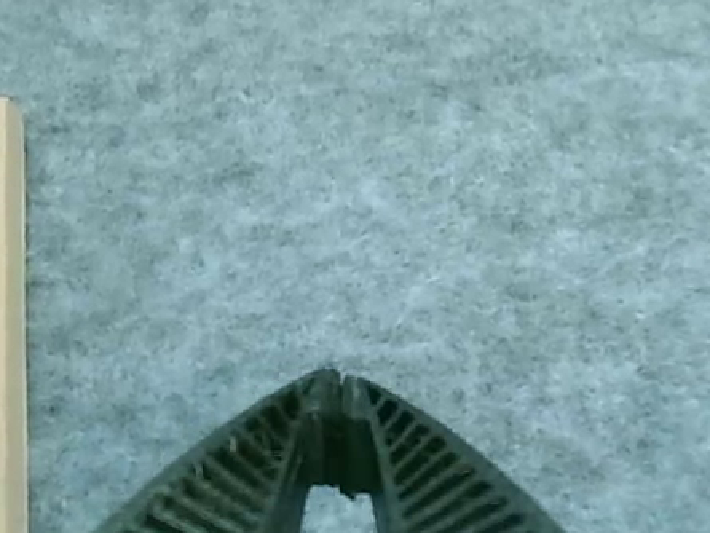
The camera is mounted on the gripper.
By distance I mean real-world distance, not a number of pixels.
<question>Point (474, 244) to point (350, 161), how far?</question>
<answer>Roughly 1.5 in.</answer>
<question>Point (522, 104) to point (391, 112), how far?</question>
<answer>Roughly 1.3 in.</answer>
<question>Point (155, 452) to point (106, 34), how far?</question>
<answer>Roughly 4.4 in.</answer>
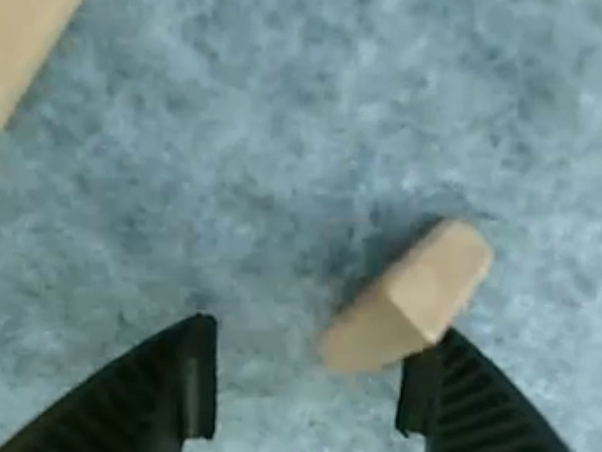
<question>Point (322, 38) to point (16, 198), how far?</question>
<answer>Roughly 2.1 in.</answer>
<question>Point (132, 307) to point (333, 209), how far?</question>
<answer>Roughly 1.5 in.</answer>
<question>Point (80, 212) to point (232, 132), how far?</question>
<answer>Roughly 1.1 in.</answer>
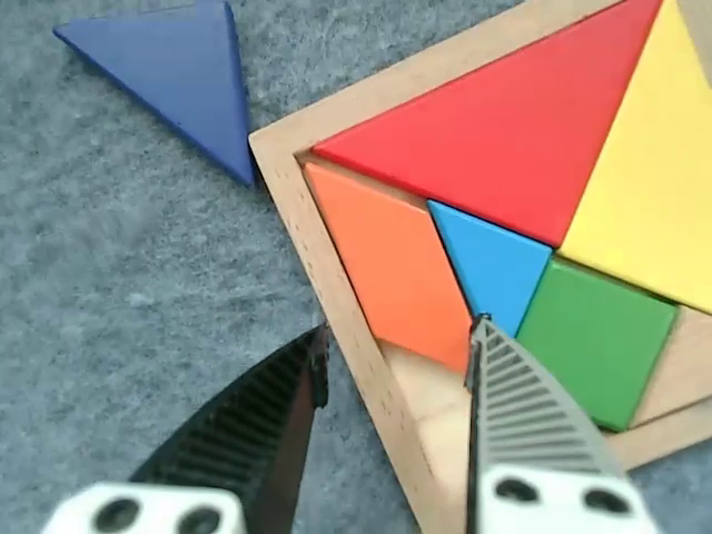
<question>The dark blue triangle at (178, 72) to the red triangle at (501, 134), how far?</question>
<answer>Roughly 3.3 in.</answer>
<question>The orange parallelogram at (391, 267) to point (636, 477), how far?</question>
<answer>Roughly 3.6 in.</answer>
<question>Point (411, 68) to point (337, 247), how far?</question>
<answer>Roughly 1.9 in.</answer>
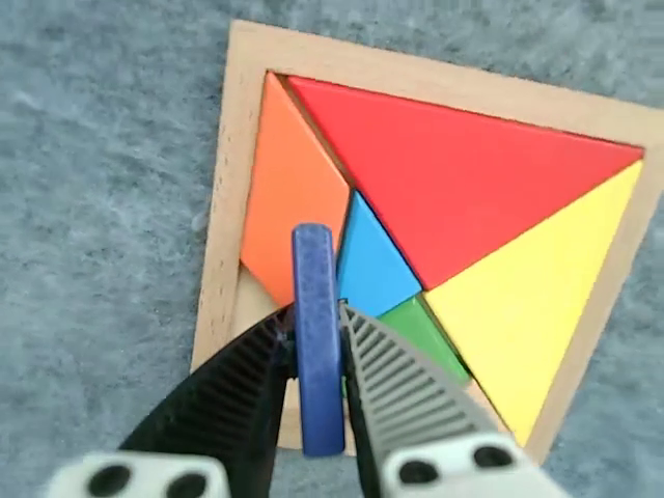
<question>Point (37, 346) to the tray at (224, 208), how far?</question>
<answer>Roughly 2.9 in.</answer>
<question>Point (47, 35) to point (396, 473), how far?</question>
<answer>Roughly 4.8 in.</answer>
<question>Point (107, 67) to point (412, 142), how far?</question>
<answer>Roughly 3.1 in.</answer>
